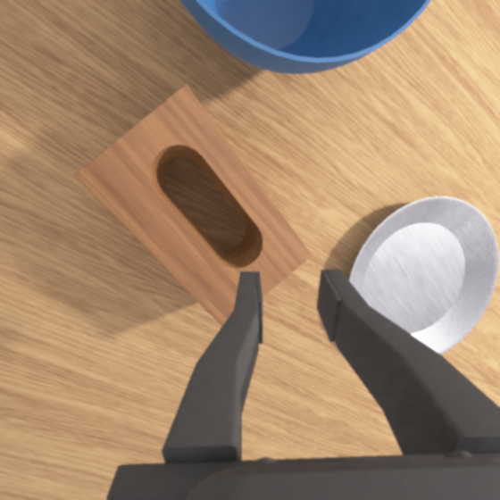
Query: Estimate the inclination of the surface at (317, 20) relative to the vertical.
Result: roughly 41°
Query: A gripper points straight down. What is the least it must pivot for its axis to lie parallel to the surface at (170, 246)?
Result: roughly 90°
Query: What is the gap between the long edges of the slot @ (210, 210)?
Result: roughly 35 mm
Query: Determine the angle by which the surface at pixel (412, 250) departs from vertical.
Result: roughly 90°
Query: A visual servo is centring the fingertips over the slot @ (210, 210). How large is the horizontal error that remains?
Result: roughly 47 mm
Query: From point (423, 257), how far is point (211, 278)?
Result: roughly 242 mm
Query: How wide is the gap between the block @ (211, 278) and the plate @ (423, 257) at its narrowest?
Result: roughly 70 mm
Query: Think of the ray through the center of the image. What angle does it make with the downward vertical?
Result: roughly 17°
